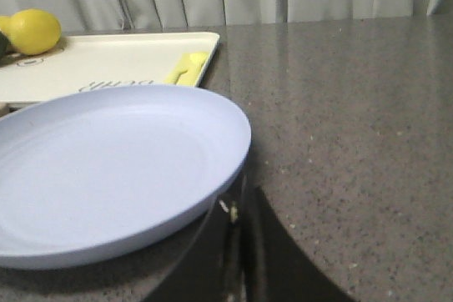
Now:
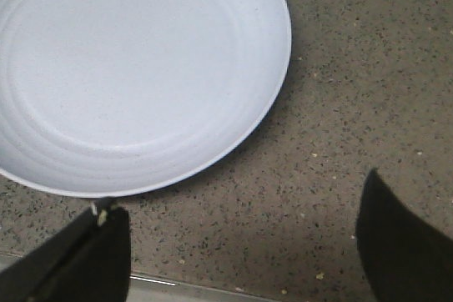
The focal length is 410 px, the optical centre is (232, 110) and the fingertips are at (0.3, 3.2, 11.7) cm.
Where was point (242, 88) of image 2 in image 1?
[213, 180]
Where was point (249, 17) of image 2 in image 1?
[217, 138]
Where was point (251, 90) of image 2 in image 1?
[221, 178]
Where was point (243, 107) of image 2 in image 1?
[214, 189]
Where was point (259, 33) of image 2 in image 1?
[226, 145]
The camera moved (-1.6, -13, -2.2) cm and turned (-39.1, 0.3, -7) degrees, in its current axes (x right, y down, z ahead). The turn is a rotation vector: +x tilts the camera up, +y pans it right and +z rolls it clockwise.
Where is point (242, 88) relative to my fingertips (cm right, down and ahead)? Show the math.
Same point in image 1: (213, 180)
Lens distortion: small
Corrected for the turn = (213, 180) rotated by (39.1, -0.3, 7) degrees = (218, -124)
Shift in y = -124 - 88 = -212 px
Pixels from centre = -124 - 110 = -234 px
Depth = (focal length · move down - pixels from centre · move ahead) / shift = (410 · (-13) - (-234) · (-2.2)) / (-212) = (-5330 - 514.8) / (-212) = -5844.8 / (-212) = 27.6 cm
Right of the camera = (x - centre x) · depth / focal length = (242 - 232) · 27.6 / 410 = 0.7 cm
Down from the camera = (y - centre y) · depth / focal length = (88 - 110) · 27.6 / 410 = -1.5 cm
Offset = (right, down, depth) - fingertips = (0.7, -1.5, 27.6) - (0.3, 3.2, 11.7) = (0.4, -4.7, 15.9) cm
Between the fingers? no
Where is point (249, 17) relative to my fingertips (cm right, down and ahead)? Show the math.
Same point in image 1: (217, 138)
Lens distortion: small
Corrected for the turn = (217, 138) rotated by (39.1, -0.3, 7) degrees = (228, -181)
Shift in y = -181 - 17 = -198 px
Pixels from centre = -181 - 110 = -291 px
Depth = (focal length · move down - pixels from centre · move ahead) / shift = (410 · (-13) - (-291) · (-2.2)) / (-198) = (-5330 - 640.2) / (-198) = -5970.2 / (-198) = 30.2 cm
Right of the camera = (x - centre x) · depth / focal length = (249 - 232) · 30.2 / 410 = 1.3 cm
Down from the camera = (y - centre y) · depth / focal length = (17 - 110) · 30.2 / 410 = -6.9 cm
Offset = (right, down, depth) - fingertips = (1.3, -6.9, 30.2) - (0.3, 3.2, 11.7) = (1.0, -10.1, 18.5) cm
Between the fingers? no
